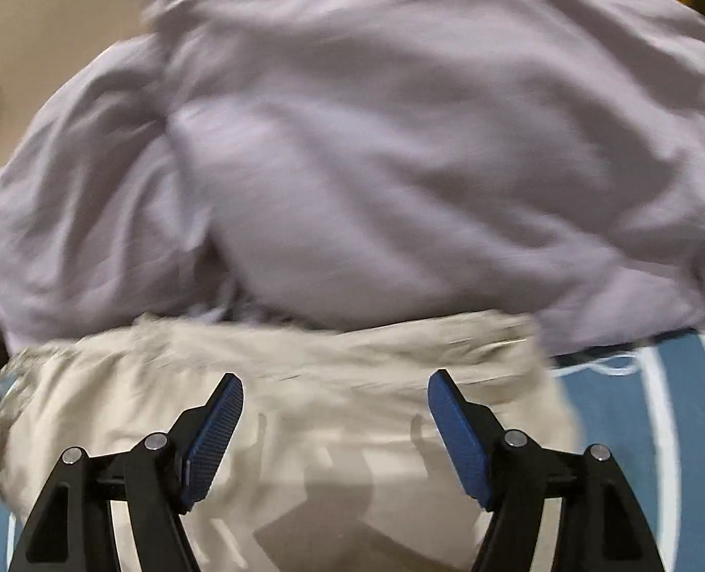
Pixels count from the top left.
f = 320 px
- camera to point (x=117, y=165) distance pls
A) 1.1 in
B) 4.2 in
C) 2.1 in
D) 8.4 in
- D)
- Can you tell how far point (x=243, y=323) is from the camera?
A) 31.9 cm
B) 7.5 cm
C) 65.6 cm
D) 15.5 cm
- A)
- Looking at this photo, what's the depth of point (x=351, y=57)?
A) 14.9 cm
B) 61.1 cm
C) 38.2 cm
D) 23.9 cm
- A)
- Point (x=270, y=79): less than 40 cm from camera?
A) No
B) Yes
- B)
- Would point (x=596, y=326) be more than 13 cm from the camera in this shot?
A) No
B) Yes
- B)
